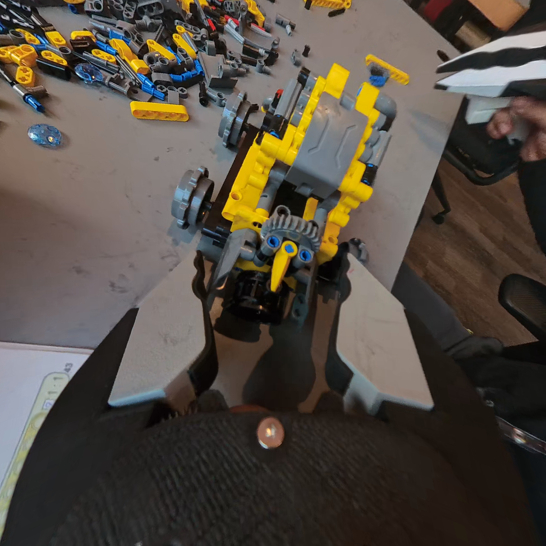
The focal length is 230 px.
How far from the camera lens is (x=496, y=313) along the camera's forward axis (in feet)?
4.25

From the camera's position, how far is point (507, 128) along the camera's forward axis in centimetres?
28.2

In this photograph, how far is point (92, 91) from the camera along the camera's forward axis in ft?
0.55

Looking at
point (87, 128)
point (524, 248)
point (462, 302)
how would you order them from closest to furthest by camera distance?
1. point (87, 128)
2. point (462, 302)
3. point (524, 248)

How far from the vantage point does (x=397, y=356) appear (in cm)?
7.1

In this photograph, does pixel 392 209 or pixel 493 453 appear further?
pixel 392 209

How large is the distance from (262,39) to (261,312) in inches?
12.03

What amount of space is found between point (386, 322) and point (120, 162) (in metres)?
0.19

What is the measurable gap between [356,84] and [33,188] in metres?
0.34

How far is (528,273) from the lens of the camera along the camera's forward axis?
1540mm

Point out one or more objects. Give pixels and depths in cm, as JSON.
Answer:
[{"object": "printed booklet", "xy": [26, 413], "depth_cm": 10.4}, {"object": "small yellow lever", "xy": [280, 266], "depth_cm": 10.8}, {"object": "single yellow beam", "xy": [159, 111], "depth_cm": 17.1}, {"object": "grey toothed gear", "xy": [291, 227], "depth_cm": 10.3}, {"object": "grey table", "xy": [88, 236], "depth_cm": 13.6}]

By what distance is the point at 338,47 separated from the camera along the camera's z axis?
11.92 inches

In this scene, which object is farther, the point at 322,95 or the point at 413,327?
the point at 322,95

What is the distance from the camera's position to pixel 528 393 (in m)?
0.21

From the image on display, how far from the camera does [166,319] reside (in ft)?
0.27

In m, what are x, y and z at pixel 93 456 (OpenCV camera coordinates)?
(-0.039, 0.040, 0.049)

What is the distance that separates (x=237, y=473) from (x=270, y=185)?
11.8cm

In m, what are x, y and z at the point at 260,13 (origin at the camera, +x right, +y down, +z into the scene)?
(-0.014, -0.287, 0.254)
